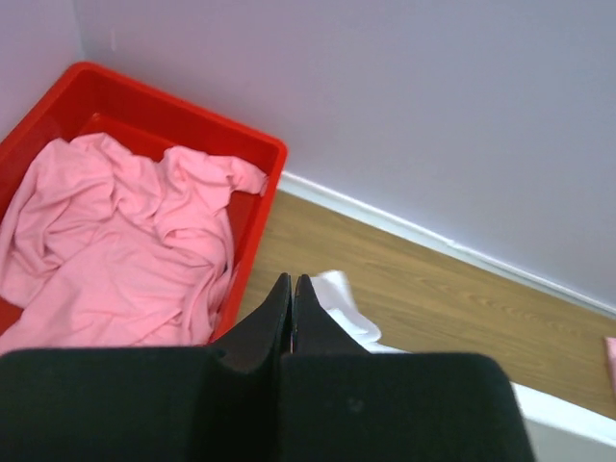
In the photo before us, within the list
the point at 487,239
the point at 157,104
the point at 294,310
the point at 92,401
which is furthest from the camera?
the point at 487,239

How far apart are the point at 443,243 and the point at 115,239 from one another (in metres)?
0.510

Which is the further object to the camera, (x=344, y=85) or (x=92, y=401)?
(x=344, y=85)

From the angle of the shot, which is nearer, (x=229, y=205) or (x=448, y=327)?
(x=229, y=205)

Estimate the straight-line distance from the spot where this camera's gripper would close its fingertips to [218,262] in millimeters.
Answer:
340

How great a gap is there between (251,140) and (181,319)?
25.3 centimetres

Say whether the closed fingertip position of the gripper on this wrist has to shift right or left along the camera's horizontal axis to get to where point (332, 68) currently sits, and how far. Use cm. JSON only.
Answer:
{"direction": "right", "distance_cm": 3.2}

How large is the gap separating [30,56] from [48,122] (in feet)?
0.240

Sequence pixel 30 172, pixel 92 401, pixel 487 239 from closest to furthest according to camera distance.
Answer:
1. pixel 92 401
2. pixel 30 172
3. pixel 487 239

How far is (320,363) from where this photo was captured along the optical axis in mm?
33

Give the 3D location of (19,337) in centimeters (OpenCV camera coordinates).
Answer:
(-29.6, 10.4, 37.9)

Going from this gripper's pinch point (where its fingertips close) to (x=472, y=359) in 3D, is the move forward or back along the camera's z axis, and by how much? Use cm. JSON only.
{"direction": "back", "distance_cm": 11.6}

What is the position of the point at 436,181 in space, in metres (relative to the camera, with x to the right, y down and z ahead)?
(0.186, -0.080, 0.556)

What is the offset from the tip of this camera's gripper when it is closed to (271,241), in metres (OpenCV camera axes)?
(-0.049, -0.011, 0.392)

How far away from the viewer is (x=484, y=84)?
1.353 feet

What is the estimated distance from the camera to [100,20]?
0.447 meters

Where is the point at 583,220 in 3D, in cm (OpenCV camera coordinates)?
(41.0, -2.2, 55.9)

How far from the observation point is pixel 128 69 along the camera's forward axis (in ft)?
1.651

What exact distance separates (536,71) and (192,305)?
45.2 centimetres

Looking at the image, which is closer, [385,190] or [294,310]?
[294,310]

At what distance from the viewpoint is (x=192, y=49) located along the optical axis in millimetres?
455

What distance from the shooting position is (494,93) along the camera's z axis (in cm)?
42.0

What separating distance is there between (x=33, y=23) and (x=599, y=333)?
0.956 metres

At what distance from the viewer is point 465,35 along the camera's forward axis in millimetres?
373

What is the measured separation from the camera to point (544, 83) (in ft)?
1.304

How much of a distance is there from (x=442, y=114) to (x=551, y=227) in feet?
0.945

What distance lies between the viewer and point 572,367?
24.60 inches
